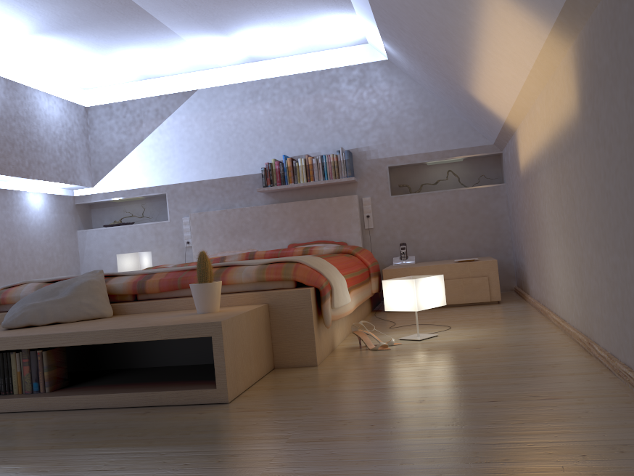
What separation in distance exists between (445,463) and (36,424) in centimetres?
154

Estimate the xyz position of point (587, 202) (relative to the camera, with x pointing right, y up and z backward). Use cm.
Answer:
(106, 14, -254)

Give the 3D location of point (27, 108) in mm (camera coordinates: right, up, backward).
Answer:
(-2540, 1132, -5571)

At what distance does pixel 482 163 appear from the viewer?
6.06 m

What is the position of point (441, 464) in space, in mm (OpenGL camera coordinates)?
(297, -540, -1548)

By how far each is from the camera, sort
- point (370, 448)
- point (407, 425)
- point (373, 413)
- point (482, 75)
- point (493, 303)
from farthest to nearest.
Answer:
point (493, 303) → point (482, 75) → point (373, 413) → point (407, 425) → point (370, 448)

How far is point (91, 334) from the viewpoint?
249 cm

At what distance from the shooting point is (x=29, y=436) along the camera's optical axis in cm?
217

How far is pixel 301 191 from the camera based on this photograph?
6091 mm

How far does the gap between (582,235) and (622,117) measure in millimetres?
858

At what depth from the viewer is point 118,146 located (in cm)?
646

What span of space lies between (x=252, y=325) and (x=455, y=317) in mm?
1917

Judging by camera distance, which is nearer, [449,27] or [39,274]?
[449,27]

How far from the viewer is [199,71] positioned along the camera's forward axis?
629cm

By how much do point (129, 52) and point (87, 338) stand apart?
3.70 metres

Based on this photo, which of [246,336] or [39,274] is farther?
[39,274]

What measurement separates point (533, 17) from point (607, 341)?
51.0 inches

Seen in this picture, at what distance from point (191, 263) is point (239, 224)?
1048 millimetres

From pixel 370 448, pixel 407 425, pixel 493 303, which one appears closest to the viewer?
pixel 370 448

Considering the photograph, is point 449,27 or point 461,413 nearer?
point 461,413

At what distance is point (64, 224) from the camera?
6342 mm

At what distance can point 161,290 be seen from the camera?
10.6 ft

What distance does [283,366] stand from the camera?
3.00 meters
